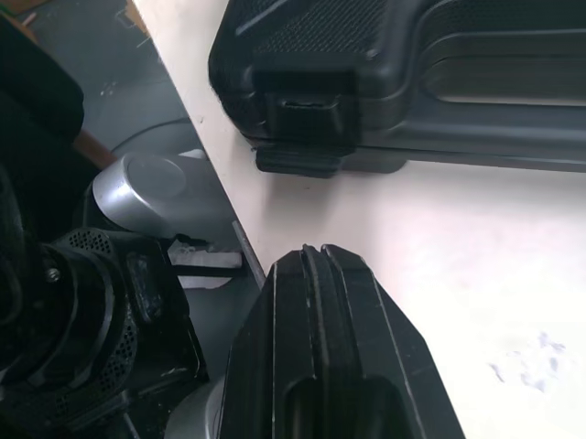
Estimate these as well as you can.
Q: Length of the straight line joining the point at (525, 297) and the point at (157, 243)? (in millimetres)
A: 294
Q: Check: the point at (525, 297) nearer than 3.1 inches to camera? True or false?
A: false
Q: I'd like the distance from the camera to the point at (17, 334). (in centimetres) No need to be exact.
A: 17
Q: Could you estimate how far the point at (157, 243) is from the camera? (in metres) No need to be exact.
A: 0.33
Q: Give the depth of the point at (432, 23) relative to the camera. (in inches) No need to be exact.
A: 4
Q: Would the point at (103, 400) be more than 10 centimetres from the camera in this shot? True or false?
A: true
